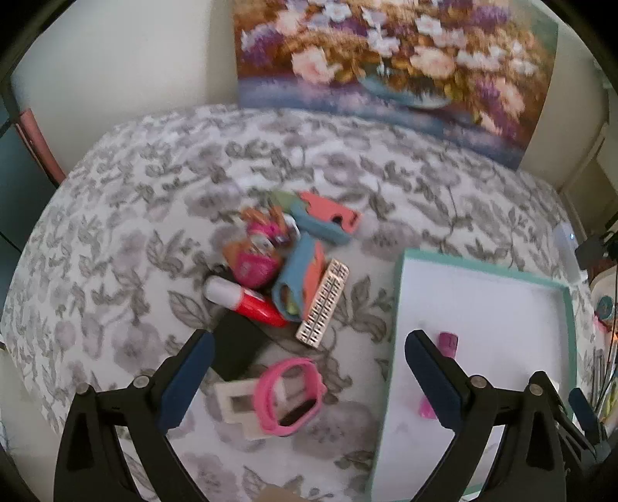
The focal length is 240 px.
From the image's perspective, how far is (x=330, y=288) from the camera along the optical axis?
203mm

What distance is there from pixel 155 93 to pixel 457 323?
0.792m

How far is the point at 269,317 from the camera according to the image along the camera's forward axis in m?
0.179

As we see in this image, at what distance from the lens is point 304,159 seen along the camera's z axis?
30.4cm

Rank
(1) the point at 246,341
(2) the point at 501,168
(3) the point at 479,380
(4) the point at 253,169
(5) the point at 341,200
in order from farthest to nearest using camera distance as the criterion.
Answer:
(2) the point at 501,168 > (4) the point at 253,169 > (5) the point at 341,200 > (1) the point at 246,341 > (3) the point at 479,380

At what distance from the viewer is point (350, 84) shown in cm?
31.7

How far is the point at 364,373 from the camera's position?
0.184m

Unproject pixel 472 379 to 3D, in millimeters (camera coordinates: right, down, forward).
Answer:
(61, 42, 65)

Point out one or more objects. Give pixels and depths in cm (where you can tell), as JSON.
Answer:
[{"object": "tray", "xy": [402, 309]}, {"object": "pink toy", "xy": [257, 259], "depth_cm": 16.9}, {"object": "black box", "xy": [240, 348], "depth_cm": 16.9}, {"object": "beaded strip", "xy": [323, 305], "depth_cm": 19.6}, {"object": "pink watch", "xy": [290, 394]}]

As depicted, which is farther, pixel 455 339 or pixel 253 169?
pixel 253 169

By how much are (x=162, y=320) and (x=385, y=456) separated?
0.806 ft

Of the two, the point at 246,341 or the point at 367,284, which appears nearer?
the point at 246,341

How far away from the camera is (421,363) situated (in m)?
0.091

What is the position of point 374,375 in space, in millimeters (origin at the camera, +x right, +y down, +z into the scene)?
(57, 94, 182)

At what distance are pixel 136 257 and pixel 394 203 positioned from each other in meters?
0.322

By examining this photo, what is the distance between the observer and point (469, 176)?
29.9cm

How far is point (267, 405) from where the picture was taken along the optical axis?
0.135 m

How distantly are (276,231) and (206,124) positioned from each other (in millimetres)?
342
